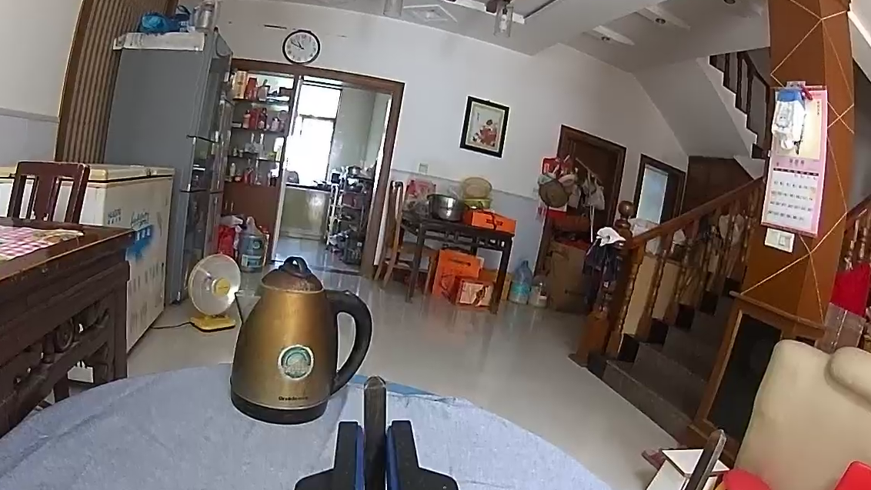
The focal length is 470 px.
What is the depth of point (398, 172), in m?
4.635
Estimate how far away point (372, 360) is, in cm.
261.6
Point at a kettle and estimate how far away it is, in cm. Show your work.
Location: (295, 342)
Edges: (266, 422), (326, 289)
Size in pixels = sqrt((326 - 266)**2 + (422 - 289)**2) = 146 px
Actual size ~ 21.3 cm
Distance = focal length * actual size / size in pixels = 470 * 21.3 / 146 = 68.6 cm
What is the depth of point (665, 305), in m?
2.996
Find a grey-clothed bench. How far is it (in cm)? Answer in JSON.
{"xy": [137, 478], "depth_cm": 48.1}
